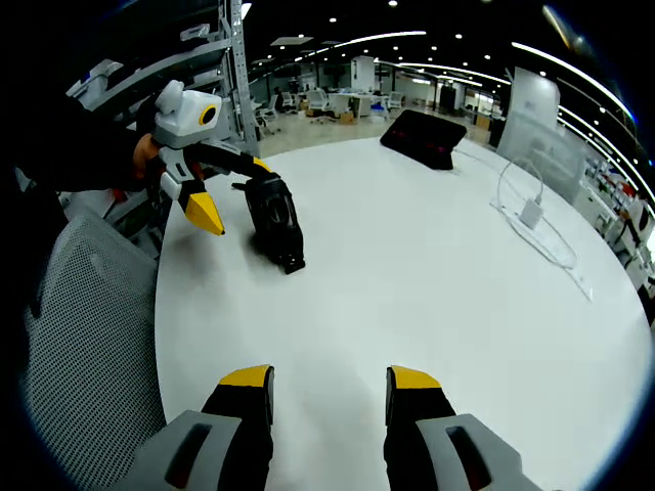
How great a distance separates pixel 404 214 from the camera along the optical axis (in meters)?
0.299

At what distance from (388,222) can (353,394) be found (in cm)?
22.0

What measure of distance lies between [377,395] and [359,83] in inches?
218.90

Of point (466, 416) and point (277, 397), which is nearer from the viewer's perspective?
point (466, 416)

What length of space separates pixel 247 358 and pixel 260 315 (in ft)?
0.150

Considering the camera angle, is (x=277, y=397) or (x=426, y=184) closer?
(x=277, y=397)

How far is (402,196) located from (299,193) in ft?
0.569

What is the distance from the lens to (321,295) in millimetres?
213

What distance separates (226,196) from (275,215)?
22.6 cm

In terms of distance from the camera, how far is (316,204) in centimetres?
32.8

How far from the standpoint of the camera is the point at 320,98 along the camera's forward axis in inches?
128.46

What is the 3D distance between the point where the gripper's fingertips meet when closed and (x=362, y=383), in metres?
0.050

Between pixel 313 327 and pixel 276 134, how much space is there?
11.659ft

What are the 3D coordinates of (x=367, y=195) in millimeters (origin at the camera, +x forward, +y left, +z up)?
(336, -61, 104)

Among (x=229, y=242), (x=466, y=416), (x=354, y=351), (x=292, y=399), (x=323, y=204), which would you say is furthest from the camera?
(x=323, y=204)

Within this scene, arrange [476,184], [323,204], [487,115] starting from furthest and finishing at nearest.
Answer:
[487,115] → [476,184] → [323,204]

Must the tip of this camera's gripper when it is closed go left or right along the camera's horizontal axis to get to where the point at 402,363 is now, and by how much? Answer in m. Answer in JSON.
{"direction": "right", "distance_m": 0.057}

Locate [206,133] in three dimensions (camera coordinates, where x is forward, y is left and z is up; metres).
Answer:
(0.195, 0.148, 0.152)

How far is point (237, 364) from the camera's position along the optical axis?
0.163 meters

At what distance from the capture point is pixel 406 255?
0.245 m

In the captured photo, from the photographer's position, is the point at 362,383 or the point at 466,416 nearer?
the point at 466,416

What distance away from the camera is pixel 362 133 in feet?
9.122

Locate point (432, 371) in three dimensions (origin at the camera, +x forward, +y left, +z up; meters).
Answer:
(0.152, -0.087, -0.095)

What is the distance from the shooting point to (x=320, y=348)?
6.88 inches

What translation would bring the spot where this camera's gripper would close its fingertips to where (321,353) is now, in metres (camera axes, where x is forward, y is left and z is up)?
(0.046, 0.011, -0.017)

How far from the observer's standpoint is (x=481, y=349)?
15.9 cm

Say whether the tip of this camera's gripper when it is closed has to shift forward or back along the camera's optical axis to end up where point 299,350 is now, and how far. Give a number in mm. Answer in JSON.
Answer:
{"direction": "forward", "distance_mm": 49}
